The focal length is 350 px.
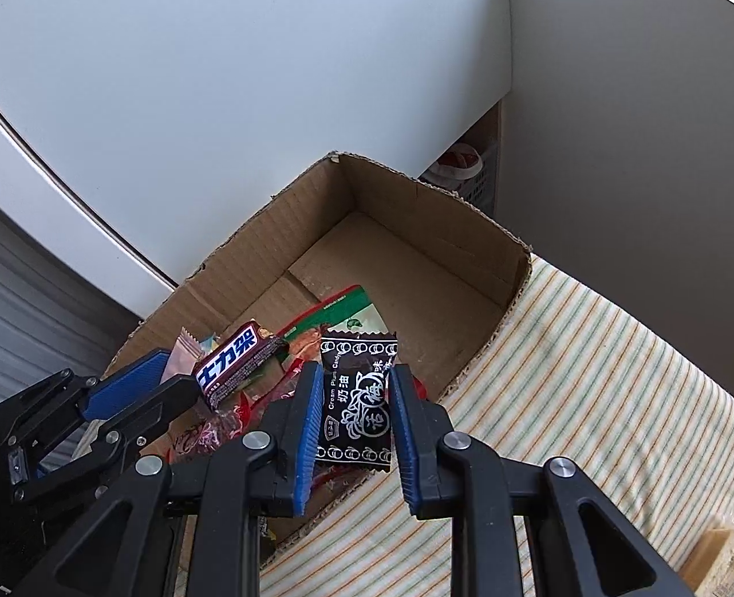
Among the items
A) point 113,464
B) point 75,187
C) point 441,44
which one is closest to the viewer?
point 113,464

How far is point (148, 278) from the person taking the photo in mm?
252

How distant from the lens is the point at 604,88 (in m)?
0.39

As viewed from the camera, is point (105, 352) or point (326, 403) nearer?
point (326, 403)

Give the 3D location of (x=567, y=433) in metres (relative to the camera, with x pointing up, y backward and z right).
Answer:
(-0.083, -0.179, 0.123)

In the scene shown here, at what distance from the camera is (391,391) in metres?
0.12

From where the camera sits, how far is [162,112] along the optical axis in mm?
192

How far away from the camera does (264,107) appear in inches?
9.98

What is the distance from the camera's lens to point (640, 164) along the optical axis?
43.4cm

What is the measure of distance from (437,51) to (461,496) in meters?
0.46

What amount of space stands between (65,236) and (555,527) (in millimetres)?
290

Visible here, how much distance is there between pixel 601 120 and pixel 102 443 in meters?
0.70

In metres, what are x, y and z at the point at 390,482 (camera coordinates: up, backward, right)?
(-0.110, -0.191, 0.015)

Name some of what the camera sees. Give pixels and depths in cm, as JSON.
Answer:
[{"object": "cardboard box", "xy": [407, 266], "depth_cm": 25.4}]

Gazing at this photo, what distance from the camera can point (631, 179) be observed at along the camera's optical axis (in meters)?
0.47

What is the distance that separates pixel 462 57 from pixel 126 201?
1.451ft

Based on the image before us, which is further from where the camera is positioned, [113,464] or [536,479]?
[113,464]

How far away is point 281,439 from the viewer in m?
0.08
